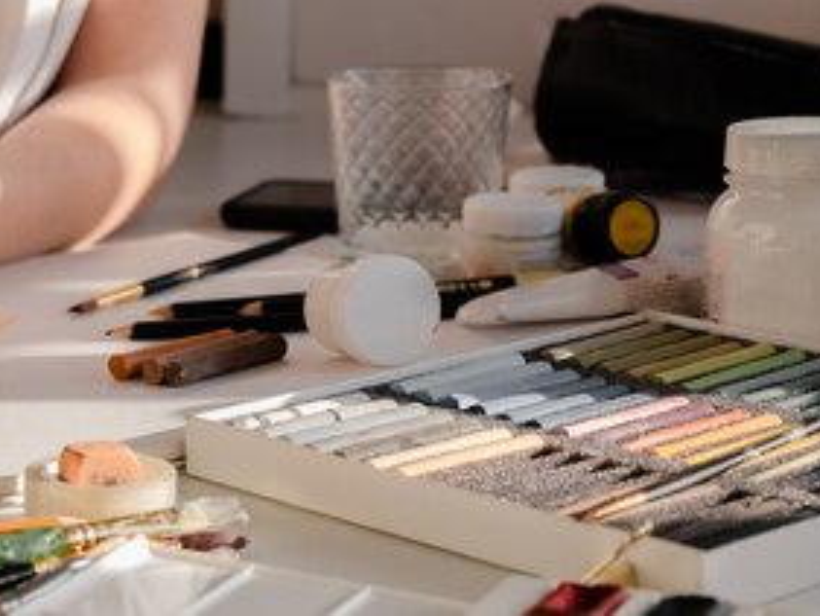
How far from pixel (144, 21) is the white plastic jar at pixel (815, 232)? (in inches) around 19.3 inches
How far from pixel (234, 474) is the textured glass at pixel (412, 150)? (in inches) around 16.5 inches
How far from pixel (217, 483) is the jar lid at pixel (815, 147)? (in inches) around 10.3 inches
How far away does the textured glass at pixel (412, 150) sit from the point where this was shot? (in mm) around 1812 millimeters
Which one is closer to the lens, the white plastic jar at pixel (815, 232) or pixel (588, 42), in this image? the white plastic jar at pixel (815, 232)
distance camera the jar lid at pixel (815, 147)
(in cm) around 150.0 centimeters
